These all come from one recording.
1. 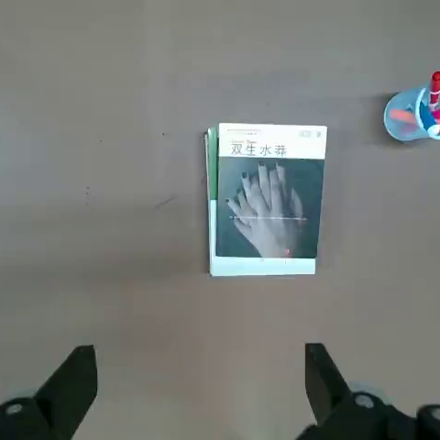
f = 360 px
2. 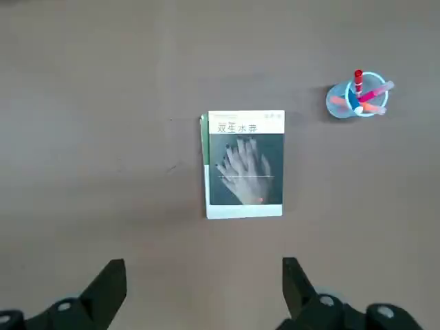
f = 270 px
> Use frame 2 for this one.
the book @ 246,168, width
Approx. 17.8cm.
